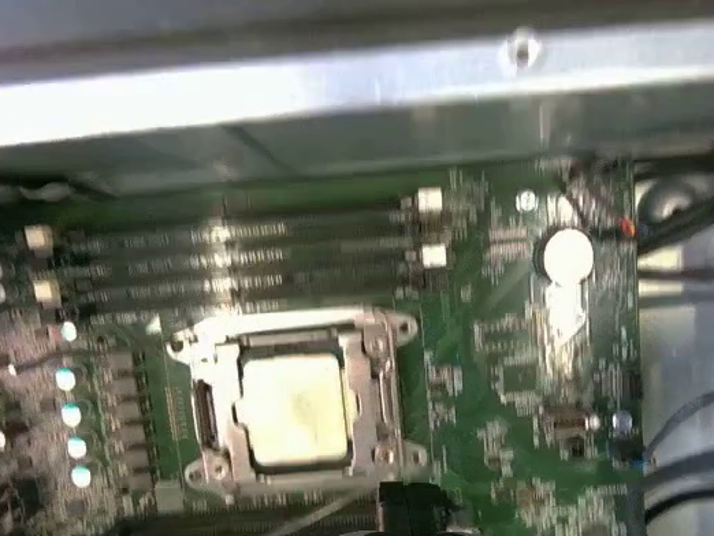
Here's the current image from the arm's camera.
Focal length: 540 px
Determine the distance from the spot at (441, 271) to the spot at (364, 234). In metres, please. Round it.
Answer: 0.03 m
Find the real distance, not the image one, between the spot at (386, 343) and the spot at (445, 207). In metres, please. Round it.
Answer: 0.06 m
What's the distance from my viewpoint to the spot at (185, 79)? In metres, please. Round it.
Answer: 0.07 m
